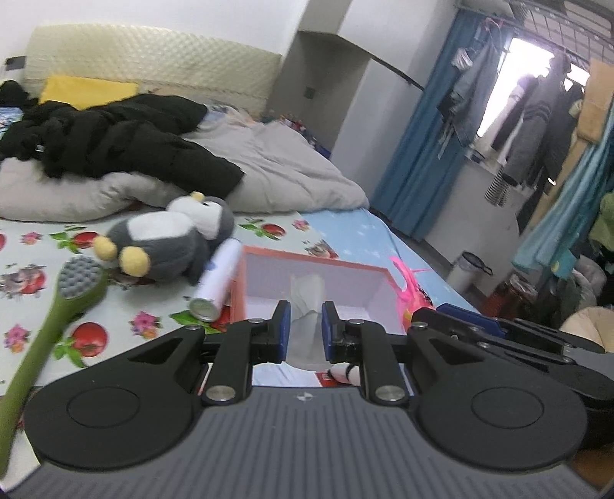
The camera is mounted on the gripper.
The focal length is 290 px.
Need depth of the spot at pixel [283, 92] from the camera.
2.01 m
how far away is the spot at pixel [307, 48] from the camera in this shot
1.85 m
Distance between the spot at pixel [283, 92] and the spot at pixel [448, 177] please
1.52 m
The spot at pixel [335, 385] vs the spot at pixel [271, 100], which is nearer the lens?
the spot at pixel [335, 385]
